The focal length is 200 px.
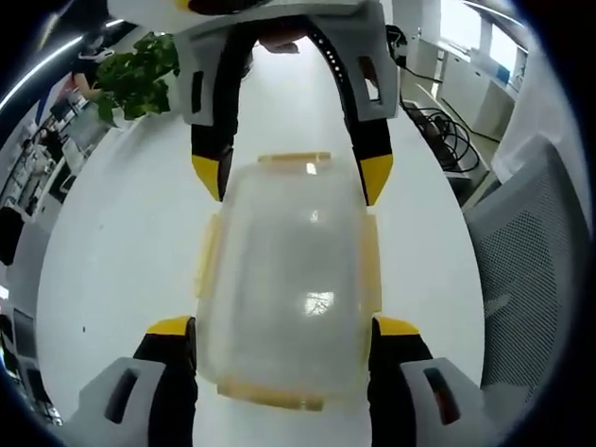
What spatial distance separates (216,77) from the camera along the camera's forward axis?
0.08m

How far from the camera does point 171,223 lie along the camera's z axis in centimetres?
23.5

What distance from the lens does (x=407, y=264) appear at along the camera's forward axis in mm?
178

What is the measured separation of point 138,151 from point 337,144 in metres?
0.48

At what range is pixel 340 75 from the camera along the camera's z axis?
0.08 metres

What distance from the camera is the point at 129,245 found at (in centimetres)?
22.8

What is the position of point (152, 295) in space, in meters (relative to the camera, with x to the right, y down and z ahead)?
(-0.179, 0.088, 0.187)

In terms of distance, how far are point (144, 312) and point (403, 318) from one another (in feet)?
0.95

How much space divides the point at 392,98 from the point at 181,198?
0.28 m

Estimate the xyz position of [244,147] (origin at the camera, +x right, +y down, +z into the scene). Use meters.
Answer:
(-0.083, -0.118, 0.289)

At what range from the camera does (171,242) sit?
0.22 m

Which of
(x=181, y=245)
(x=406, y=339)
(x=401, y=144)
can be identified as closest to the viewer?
(x=406, y=339)

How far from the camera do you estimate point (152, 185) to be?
0.28m

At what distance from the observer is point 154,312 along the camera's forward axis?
0.18 meters

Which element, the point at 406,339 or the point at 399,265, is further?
the point at 399,265

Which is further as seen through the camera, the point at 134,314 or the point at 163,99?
the point at 163,99

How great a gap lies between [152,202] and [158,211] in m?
0.03
